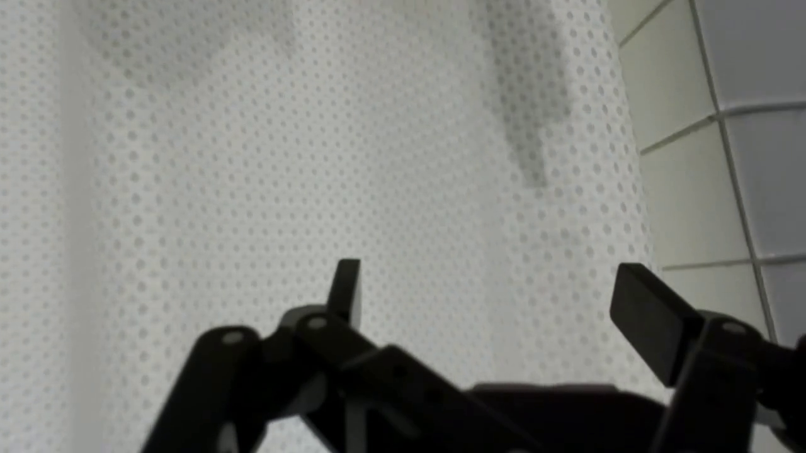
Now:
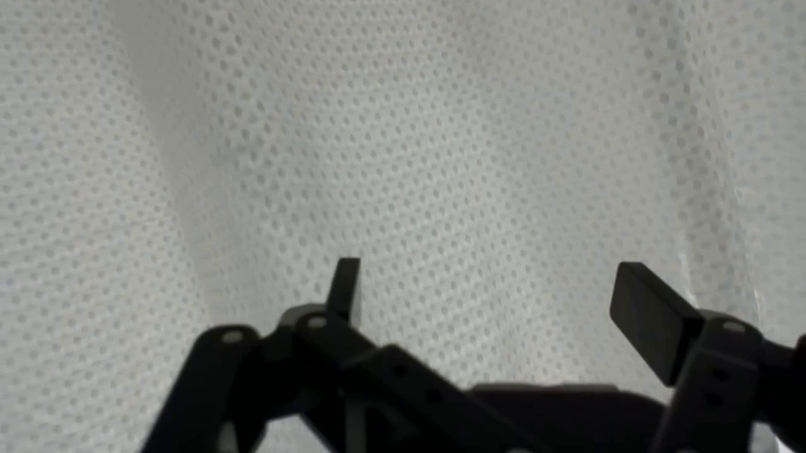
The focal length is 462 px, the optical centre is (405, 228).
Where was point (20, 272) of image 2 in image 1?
out of view
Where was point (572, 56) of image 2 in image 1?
out of view
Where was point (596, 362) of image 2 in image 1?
out of view
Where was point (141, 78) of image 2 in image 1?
out of view
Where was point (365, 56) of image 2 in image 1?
out of view
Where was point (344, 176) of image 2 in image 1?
out of view
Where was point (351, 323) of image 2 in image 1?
on the gripper
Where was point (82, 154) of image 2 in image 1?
out of view
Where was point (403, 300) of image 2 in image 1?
out of view
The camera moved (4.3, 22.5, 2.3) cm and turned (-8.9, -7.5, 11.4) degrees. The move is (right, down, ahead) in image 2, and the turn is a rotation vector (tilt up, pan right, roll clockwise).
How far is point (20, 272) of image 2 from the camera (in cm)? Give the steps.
Same point in image 1: out of view, so can't triangulate
Estimated depth ~ 22.6 cm
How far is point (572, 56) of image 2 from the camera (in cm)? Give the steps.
Same point in image 1: out of view, so can't triangulate
Estimated depth ~ 21.2 cm
